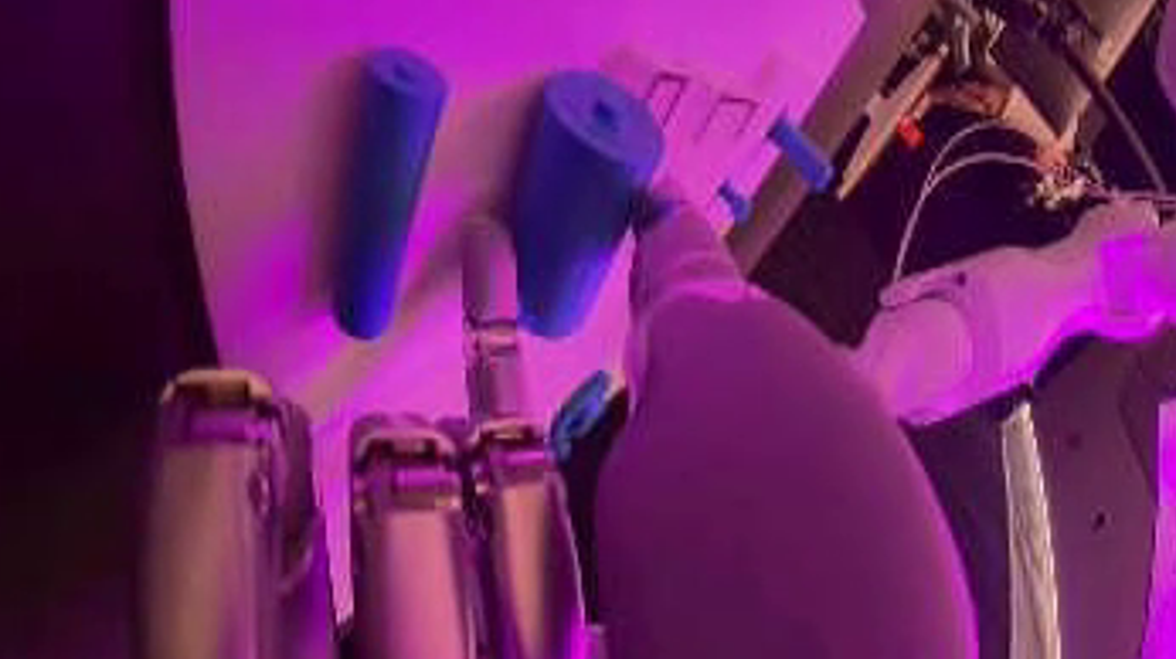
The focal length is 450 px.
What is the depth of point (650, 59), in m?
0.126
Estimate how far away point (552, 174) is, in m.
0.112
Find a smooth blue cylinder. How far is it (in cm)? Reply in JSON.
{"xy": [402, 96], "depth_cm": 6.7}
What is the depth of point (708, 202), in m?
0.255
